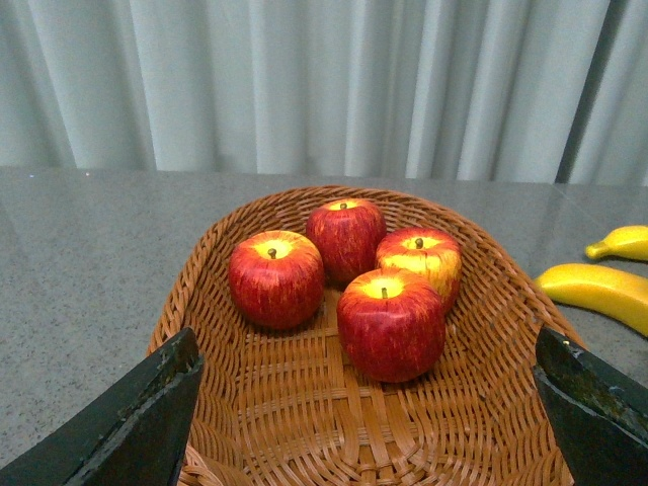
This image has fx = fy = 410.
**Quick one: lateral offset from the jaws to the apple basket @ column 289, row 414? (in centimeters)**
Probably 3.0 cm to the left.

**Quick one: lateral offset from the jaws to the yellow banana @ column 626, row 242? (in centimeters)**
Probably 31.1 cm to the right.

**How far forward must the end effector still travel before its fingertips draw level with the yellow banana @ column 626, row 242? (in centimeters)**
It's 29.1 cm.

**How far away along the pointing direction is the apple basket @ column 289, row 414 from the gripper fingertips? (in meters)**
Approximately 0.086 m.

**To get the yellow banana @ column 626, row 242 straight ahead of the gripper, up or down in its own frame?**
Move the gripper down.

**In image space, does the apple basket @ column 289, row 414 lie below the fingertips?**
Yes.

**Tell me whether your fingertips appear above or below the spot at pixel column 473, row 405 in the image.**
In the image, the fingertips are above the spot at pixel column 473, row 405.

